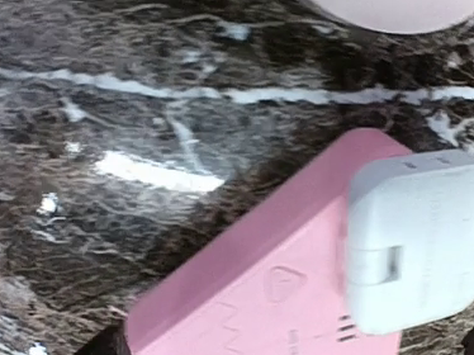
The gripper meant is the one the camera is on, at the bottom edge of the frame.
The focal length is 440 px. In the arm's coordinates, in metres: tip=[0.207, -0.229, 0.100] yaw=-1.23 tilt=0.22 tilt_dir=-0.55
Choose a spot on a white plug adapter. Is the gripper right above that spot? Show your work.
White plug adapter: at (425, 208)
Going straight down, the gripper lands at: (271, 237)
Gap right in the image ≈ 0.048 m
Gap up in the image ≈ 0.013 m
Image right, in the arm's axes = (cos(yaw), sin(yaw)) = (cos(-1.23), sin(-1.23)) = (0.334, -0.942)
Image up, in the arm's axes = (-sin(yaw), cos(yaw)) = (0.942, 0.334)
Move = gap right × image right + gap up × image up = 0.048 × (0.334, -0.942) + 0.013 × (0.942, 0.334) = (0.028, -0.041) m
New position = tip + move = (0.207, -0.229) + (0.028, -0.041) = (0.235, -0.270) m
Length of the move = √(0.028² + (-0.041)²) = 0.050 m
Lined up (within 0.02 m)? 0.050 ≥ 0.02, so no
